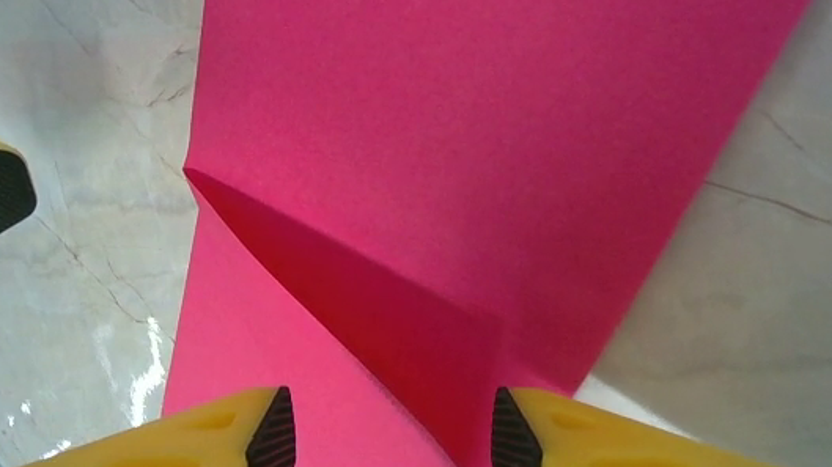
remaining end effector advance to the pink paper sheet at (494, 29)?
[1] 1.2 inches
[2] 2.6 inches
1
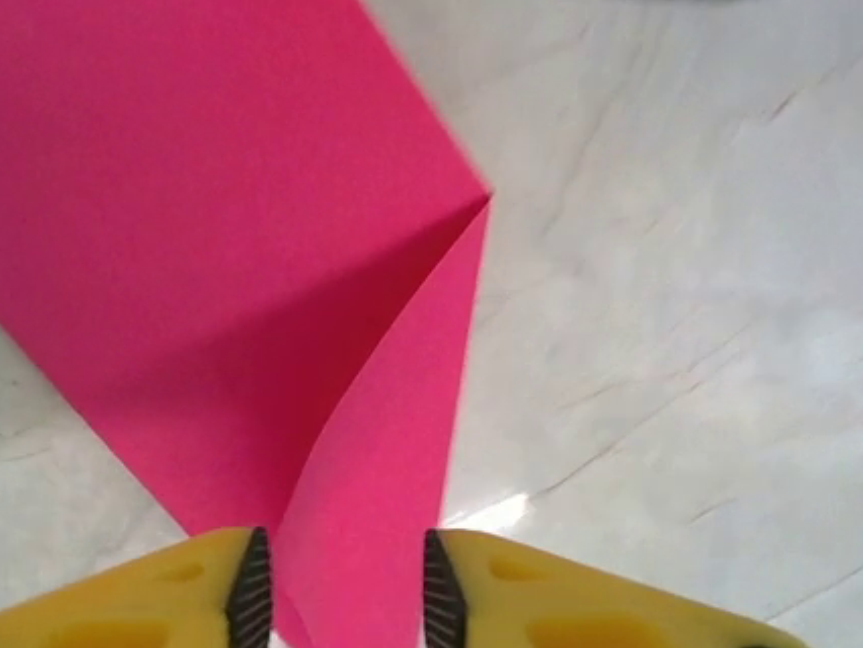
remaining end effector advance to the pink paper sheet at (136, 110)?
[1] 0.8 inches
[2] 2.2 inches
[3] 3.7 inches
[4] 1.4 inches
3
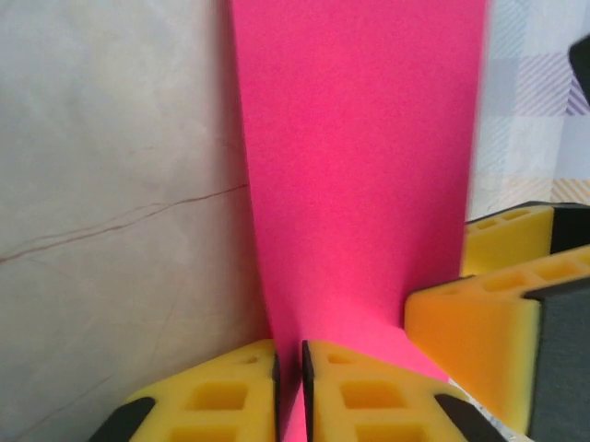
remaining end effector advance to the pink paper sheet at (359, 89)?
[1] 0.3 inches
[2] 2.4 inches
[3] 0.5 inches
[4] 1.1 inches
4
